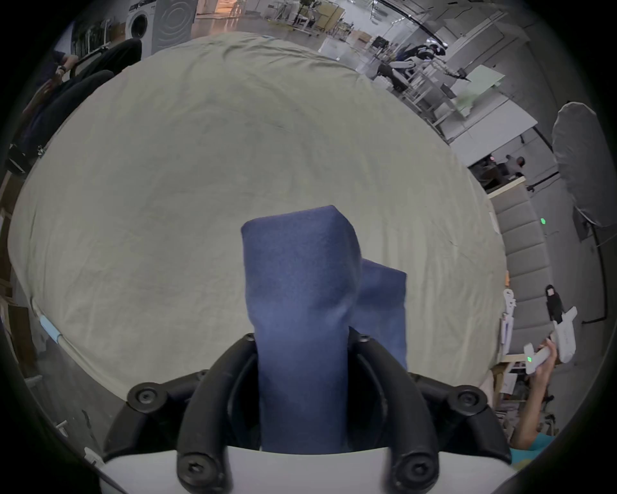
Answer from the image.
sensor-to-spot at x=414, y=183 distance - 0.33m.
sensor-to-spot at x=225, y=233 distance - 0.17m.
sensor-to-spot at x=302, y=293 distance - 0.08m.
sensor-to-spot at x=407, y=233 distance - 0.27m.
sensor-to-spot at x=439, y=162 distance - 0.47m.
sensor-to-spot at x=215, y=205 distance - 0.17m.
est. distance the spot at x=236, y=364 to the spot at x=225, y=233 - 0.13m.
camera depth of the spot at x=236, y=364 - 0.06m.
